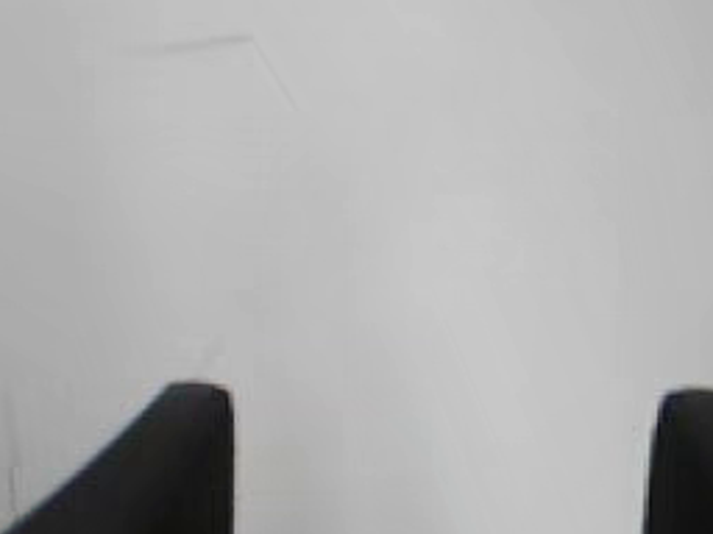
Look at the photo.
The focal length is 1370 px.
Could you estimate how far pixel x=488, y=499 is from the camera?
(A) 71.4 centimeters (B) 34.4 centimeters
(B) 34.4 centimeters

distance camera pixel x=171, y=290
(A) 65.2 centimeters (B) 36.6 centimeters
(B) 36.6 centimeters

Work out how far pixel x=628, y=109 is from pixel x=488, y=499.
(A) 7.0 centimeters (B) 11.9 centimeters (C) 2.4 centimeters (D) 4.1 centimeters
(B) 11.9 centimeters

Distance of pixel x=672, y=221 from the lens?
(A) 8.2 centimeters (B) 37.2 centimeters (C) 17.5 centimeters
(B) 37.2 centimeters

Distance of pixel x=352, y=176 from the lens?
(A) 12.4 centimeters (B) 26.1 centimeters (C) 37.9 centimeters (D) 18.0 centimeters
(C) 37.9 centimeters

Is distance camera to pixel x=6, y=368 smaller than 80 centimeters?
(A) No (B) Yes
(B) Yes

